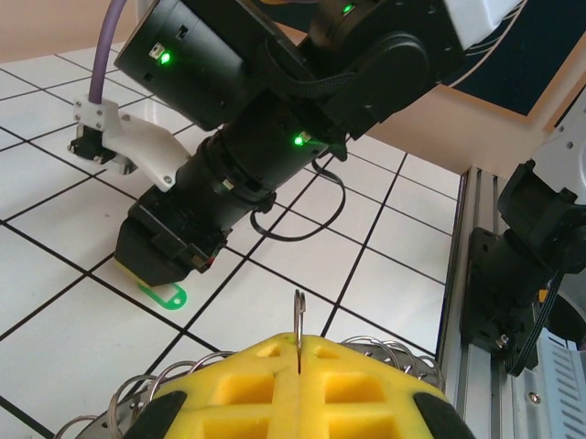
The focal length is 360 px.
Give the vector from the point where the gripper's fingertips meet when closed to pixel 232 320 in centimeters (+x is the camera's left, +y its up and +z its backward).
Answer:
(5.1, -4.9, -21.2)

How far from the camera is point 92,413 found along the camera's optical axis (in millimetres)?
230

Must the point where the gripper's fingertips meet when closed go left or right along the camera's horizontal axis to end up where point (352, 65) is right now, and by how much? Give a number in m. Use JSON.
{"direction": "right", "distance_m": 0.029}

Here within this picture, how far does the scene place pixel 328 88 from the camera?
177 mm

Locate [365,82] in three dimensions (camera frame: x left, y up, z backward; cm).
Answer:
(-3.6, 6.8, -17.6)

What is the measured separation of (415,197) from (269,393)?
1.643 ft

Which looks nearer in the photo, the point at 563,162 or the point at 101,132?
the point at 101,132

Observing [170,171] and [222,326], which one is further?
[222,326]

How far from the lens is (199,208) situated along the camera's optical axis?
24.2cm

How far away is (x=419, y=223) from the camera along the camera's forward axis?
482mm

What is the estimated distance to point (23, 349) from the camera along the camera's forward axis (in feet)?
0.82

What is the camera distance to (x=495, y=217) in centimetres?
53.8

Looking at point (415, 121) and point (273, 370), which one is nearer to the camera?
point (273, 370)

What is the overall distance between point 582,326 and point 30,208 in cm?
59.2

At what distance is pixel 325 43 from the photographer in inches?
7.45

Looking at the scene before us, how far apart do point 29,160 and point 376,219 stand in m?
0.41

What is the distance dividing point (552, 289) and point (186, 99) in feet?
1.14

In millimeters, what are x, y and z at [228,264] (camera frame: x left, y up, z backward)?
(61, -42, -351)

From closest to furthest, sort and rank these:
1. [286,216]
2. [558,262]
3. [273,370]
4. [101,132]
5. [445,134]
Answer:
[273,370] < [101,132] < [558,262] < [286,216] < [445,134]

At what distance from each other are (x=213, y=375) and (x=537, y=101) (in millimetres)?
684

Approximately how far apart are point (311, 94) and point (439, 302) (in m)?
0.29

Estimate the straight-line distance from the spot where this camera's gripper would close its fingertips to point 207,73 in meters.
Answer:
0.14

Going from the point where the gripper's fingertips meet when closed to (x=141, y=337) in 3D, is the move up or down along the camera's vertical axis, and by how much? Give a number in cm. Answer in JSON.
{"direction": "down", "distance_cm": 5.4}

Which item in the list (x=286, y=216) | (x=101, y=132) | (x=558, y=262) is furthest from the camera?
(x=286, y=216)

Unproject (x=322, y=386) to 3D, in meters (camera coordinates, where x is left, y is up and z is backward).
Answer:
(-0.006, -0.031, -0.067)

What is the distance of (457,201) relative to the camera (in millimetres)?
550

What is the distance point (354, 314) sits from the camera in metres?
0.34
